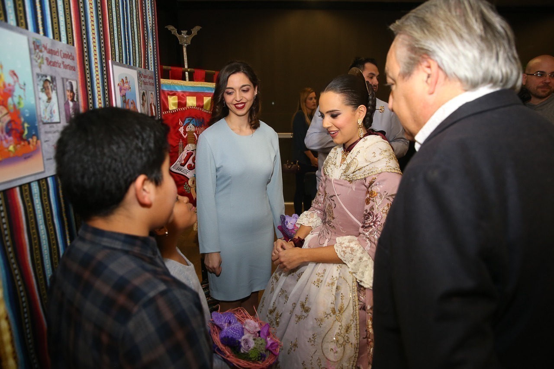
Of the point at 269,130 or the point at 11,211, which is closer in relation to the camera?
the point at 11,211

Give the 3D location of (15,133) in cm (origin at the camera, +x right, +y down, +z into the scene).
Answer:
(-62, -12, 87)

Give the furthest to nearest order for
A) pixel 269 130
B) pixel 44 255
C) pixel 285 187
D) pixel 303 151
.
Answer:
pixel 285 187 > pixel 303 151 > pixel 269 130 > pixel 44 255

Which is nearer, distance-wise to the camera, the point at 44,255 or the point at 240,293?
the point at 44,255

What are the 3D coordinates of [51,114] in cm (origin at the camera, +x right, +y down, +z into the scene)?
(-62, -19, 101)

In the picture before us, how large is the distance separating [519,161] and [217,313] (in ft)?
3.39

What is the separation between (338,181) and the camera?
5.50ft

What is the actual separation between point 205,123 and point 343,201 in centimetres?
164

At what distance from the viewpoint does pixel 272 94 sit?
5672mm

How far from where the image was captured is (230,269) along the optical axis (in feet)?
6.79

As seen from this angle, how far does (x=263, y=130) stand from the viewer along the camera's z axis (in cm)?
218

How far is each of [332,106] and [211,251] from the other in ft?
3.31

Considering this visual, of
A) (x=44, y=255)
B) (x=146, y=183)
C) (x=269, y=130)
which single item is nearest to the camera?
(x=146, y=183)

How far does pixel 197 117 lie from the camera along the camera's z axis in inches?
111

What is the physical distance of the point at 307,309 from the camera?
1.60 metres

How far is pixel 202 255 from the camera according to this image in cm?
269

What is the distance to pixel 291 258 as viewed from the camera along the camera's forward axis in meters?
1.62

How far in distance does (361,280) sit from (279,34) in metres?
4.81

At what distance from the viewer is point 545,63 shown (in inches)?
117

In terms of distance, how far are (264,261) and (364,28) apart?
4.58 m

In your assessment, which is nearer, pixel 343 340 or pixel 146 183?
pixel 146 183

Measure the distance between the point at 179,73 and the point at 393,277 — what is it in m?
2.62

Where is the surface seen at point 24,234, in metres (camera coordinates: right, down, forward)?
(-0.64, 0.13, 0.93)
